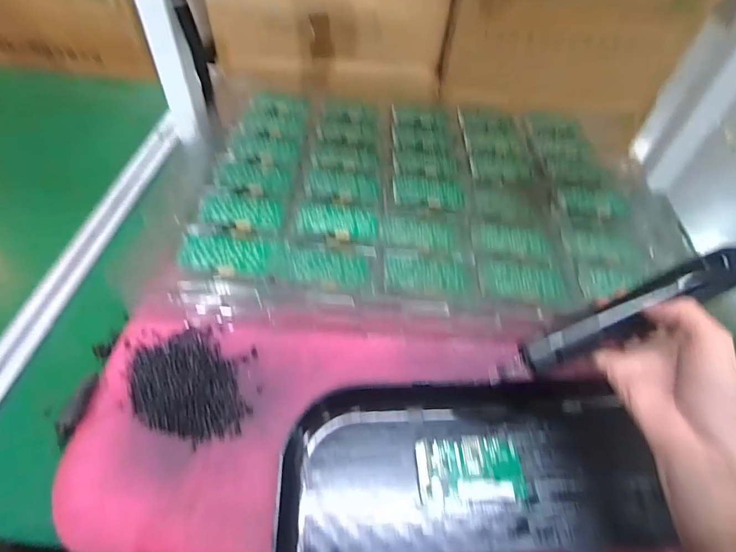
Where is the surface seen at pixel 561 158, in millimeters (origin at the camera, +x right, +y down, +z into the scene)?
(299, -181, 656)

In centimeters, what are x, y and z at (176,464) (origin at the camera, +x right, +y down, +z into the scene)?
(-17.2, 17.0, 38.2)

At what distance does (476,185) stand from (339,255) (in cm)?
24.2

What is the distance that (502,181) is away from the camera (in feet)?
2.01

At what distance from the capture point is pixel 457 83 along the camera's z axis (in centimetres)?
104.3

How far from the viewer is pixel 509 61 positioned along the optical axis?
99.1 centimetres

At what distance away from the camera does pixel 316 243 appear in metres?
0.51

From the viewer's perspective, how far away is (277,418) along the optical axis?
41.6 centimetres

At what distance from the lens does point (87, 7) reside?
918 millimetres

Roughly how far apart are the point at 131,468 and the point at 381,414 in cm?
22.9

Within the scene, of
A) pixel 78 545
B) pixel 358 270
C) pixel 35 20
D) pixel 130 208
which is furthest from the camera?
pixel 35 20

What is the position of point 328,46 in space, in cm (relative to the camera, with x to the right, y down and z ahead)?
(-9.2, -54.0, 100.3)

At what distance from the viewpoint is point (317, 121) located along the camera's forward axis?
2.218 feet

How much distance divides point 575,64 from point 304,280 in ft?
2.98

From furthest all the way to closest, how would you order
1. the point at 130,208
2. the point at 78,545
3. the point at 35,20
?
the point at 35,20 → the point at 130,208 → the point at 78,545

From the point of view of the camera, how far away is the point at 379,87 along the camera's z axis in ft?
3.49

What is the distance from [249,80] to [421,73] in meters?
0.42

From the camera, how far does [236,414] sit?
41.5 cm

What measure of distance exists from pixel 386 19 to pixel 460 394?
88.6cm

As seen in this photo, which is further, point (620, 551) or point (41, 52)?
point (41, 52)

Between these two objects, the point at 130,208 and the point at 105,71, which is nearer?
the point at 130,208

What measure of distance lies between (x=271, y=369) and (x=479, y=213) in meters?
0.34

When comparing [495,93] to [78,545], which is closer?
[78,545]
